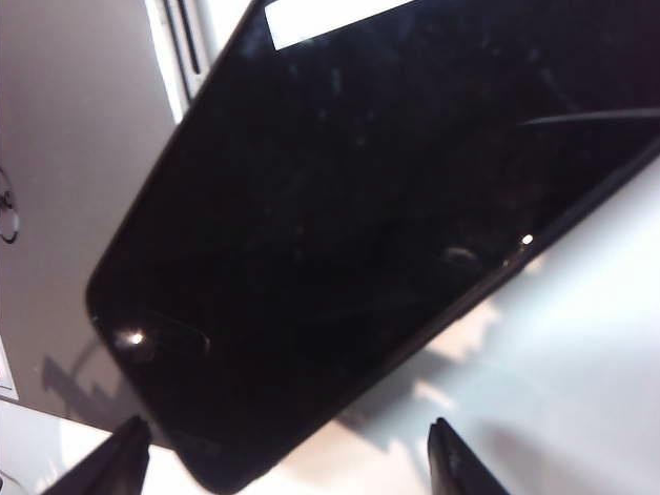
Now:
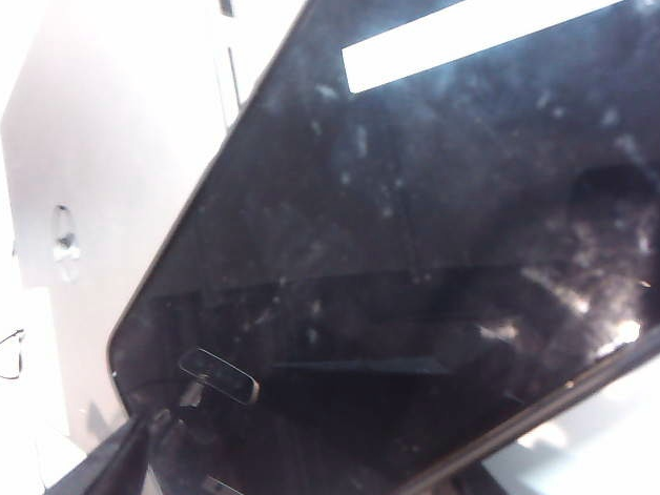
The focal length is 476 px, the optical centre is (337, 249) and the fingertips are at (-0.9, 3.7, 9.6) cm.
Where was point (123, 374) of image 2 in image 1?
[106, 317]
